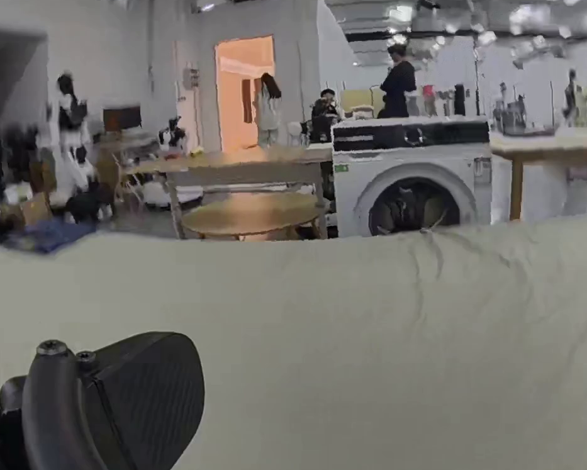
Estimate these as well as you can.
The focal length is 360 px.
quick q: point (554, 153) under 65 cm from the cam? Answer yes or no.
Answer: No.
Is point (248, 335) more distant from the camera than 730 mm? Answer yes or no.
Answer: No.
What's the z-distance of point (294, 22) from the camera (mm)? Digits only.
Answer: 5557
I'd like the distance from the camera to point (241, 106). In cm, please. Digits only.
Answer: 697.8
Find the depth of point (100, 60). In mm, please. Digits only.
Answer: 4801
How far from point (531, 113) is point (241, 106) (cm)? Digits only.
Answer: 624.8
